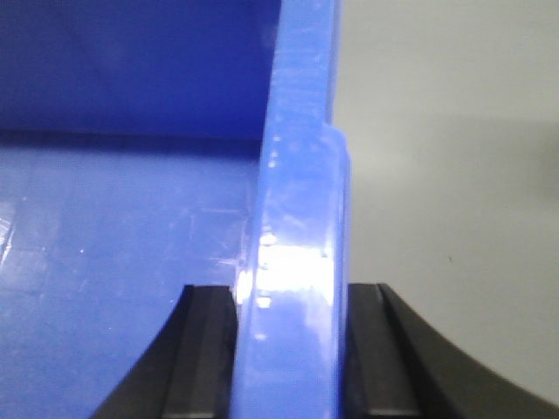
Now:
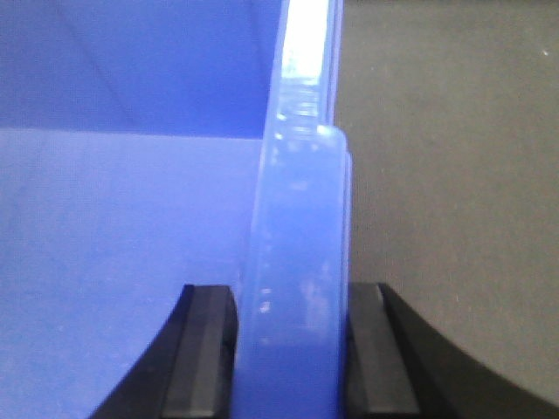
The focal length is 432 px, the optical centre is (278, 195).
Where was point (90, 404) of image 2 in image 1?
[100, 397]
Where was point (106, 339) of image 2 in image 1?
[115, 333]
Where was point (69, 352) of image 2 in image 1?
[79, 346]
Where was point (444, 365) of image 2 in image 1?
on the gripper
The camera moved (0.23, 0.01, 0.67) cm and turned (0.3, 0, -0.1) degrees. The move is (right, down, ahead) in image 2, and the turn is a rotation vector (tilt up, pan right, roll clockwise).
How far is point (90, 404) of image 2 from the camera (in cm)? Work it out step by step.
Same point in image 1: (100, 397)
Lens distortion: small
Corrected for the turn = (100, 397) rotated by (-0.3, 0, 0.1) degrees = (99, 399)
Disparity in x = 99 - 90 = 9 px, too small to triangulate
Estimated depth ≈ 24.5 cm
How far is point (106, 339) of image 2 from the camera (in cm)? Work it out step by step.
Same point in image 1: (115, 333)
Lens distortion: small
Corrected for the turn = (115, 333) rotated by (-0.3, 0, 0.1) degrees = (114, 335)
Disparity in x = 114 - 106 = 8 px, too small to triangulate
Estimated depth ≈ 26.3 cm
